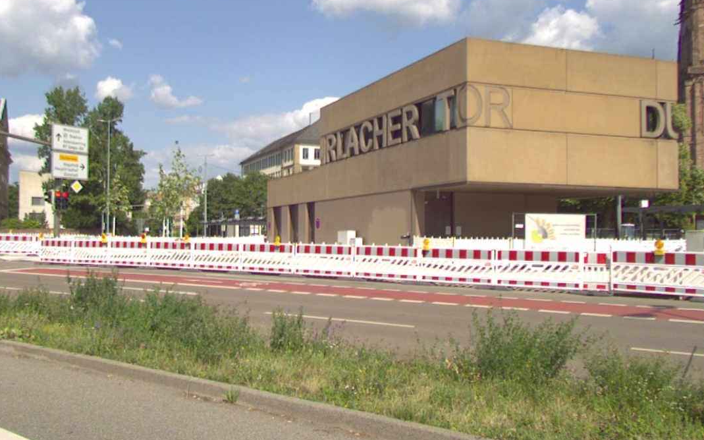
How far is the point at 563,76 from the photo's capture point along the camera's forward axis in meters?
23.7

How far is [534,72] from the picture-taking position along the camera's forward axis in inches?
913

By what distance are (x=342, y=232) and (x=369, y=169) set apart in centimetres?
381

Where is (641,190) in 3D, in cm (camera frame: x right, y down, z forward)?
(1033, -105, 2511)

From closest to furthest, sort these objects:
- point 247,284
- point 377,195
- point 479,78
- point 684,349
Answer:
point 684,349 < point 247,284 < point 479,78 < point 377,195

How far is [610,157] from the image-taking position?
24496 mm

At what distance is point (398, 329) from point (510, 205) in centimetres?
1765

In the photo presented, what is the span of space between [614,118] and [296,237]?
1862cm

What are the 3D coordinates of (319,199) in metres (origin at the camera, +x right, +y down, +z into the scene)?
(-1.71, -1.00, 33.72)

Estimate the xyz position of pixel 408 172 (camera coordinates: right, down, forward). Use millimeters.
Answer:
(2113, -1765, 25489)

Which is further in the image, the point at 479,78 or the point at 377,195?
the point at 377,195

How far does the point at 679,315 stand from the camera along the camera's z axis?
12337mm

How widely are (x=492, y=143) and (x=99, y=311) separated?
16631mm

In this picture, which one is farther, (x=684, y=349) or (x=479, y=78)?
(x=479, y=78)

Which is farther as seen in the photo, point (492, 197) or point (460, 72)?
point (492, 197)

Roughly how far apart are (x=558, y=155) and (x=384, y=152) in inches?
269

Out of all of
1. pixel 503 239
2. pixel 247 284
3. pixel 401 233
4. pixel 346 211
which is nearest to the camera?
pixel 247 284

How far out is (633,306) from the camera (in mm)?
13768

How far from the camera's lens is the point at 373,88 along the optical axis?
28.1 meters

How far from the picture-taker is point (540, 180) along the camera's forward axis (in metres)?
23.2

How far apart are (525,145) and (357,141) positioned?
363 inches

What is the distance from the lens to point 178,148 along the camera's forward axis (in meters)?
32.7

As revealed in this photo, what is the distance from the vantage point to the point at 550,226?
24.3 m
